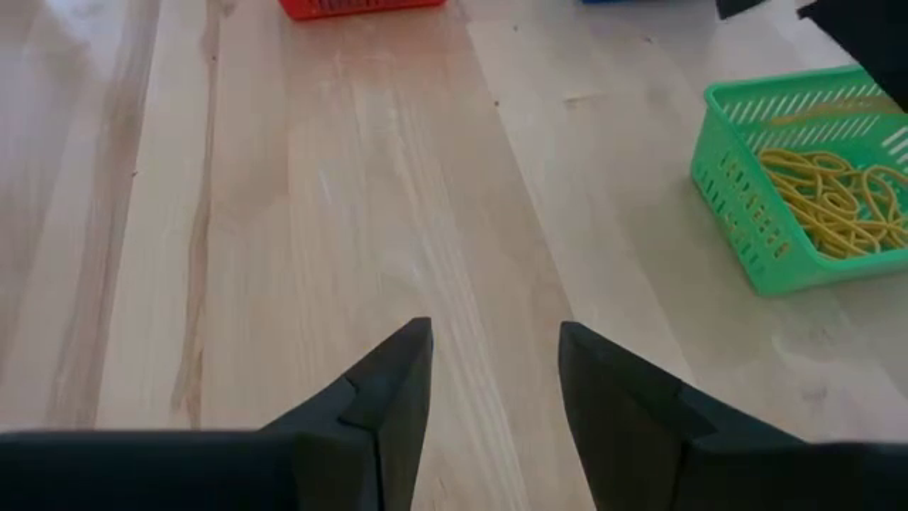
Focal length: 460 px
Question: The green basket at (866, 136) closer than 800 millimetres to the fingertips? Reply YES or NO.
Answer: YES.

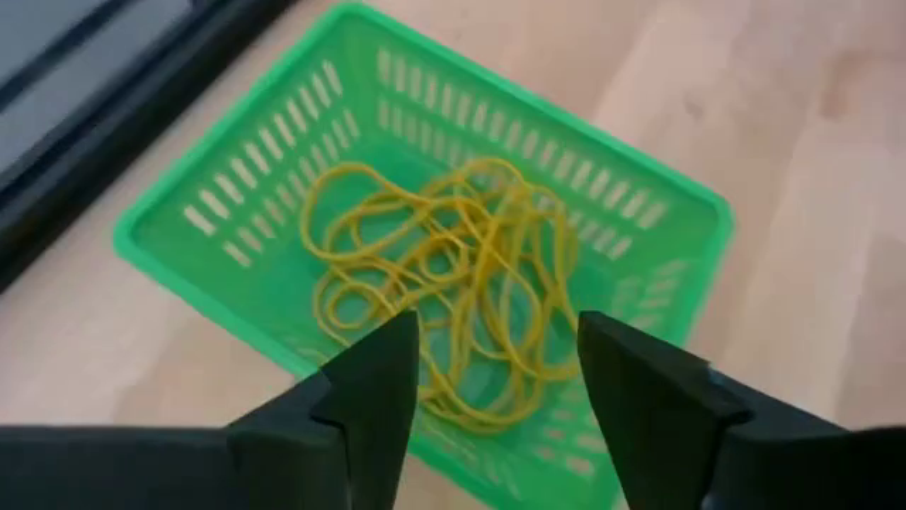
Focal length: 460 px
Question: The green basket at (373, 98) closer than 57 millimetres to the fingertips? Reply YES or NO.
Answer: NO.

